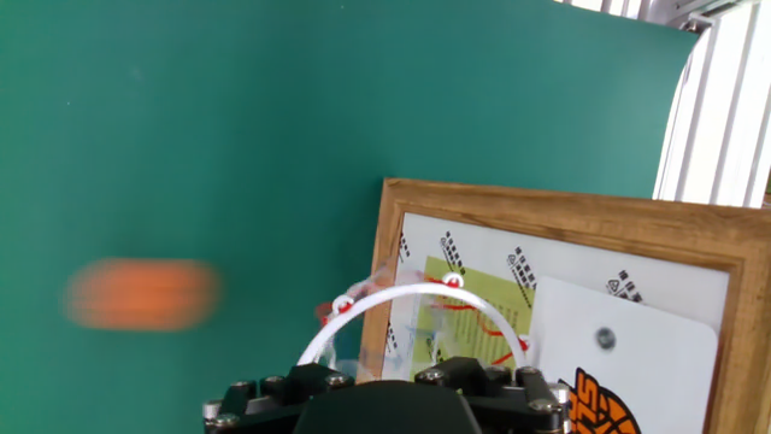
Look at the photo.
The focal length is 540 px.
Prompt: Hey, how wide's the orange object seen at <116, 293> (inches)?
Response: 2.5

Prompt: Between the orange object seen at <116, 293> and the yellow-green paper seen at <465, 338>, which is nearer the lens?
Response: yellow-green paper

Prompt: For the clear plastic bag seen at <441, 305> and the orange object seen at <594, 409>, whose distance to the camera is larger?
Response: clear plastic bag

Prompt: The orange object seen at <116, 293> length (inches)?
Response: 5.0

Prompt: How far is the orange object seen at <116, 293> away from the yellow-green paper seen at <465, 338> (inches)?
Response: 12.5

